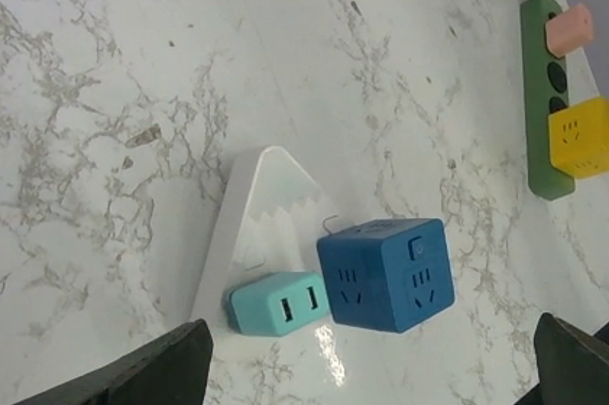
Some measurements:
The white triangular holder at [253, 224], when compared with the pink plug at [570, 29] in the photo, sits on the left.
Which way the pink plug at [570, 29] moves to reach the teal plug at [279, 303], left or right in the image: left.
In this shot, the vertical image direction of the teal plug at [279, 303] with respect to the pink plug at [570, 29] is down.
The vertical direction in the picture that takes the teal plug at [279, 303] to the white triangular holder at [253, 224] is up.
